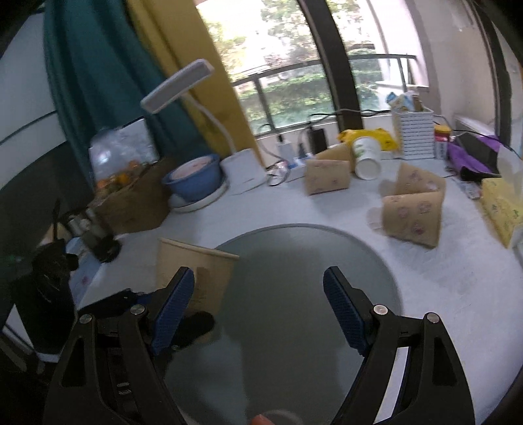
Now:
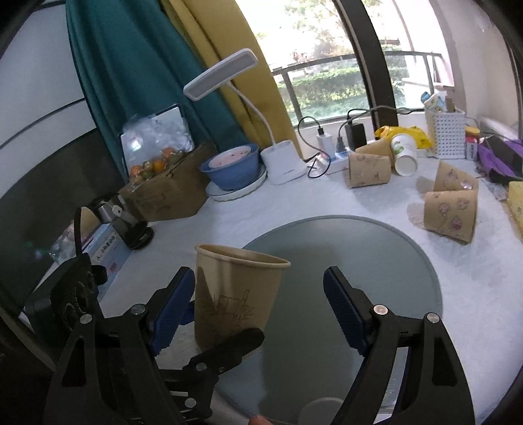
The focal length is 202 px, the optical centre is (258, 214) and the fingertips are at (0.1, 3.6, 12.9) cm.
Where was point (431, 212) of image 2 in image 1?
[390, 217]
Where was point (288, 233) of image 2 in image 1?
[244, 243]
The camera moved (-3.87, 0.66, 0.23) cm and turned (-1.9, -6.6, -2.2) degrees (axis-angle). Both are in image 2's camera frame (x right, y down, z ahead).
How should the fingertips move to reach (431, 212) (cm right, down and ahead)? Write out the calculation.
Same point in image 1: (390, 217)
Lens distortion: too large to triangulate
Depth by eye ≈ 19.5 cm
Right of the camera ≈ 22.9 cm
Down from the camera ≈ -0.3 cm
From the fingertips = (right, down, depth) - fingertips = (22.9, -0.3, 19.5) - (0.1, 3.6, 12.9) = (22.8, -3.9, 6.6) cm
Would closing now pinch that exact spot? no
